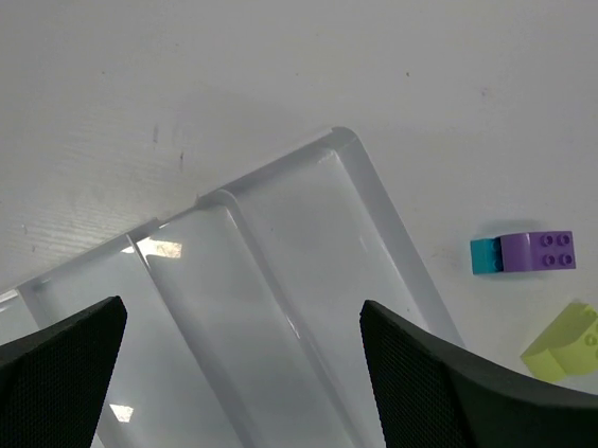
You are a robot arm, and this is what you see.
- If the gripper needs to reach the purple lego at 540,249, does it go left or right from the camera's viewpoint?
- Right
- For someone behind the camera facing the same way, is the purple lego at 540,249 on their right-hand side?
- Yes
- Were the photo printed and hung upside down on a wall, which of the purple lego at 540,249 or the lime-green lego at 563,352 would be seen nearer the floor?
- The purple lego
